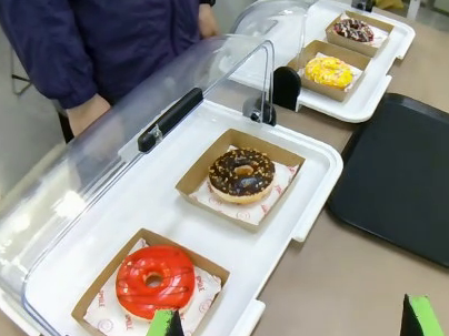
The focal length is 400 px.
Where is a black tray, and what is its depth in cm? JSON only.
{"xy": [417, 186], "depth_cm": 60.7}
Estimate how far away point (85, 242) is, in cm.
49.4
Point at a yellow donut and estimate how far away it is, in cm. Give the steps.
Pixel: (326, 70)
Edges: (307, 65), (351, 77)
Size in pixels = √((351 − 307)² + (77 − 65)²) = 46 px
Physical size ≈ 8.6 cm
Depth = focal length × physical size / size in pixels = 400 × 8.6 / 46 = 74.8 cm
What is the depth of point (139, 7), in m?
0.599
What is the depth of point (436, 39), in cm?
94.8
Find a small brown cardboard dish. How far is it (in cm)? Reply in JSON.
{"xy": [152, 238], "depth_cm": 48.2}
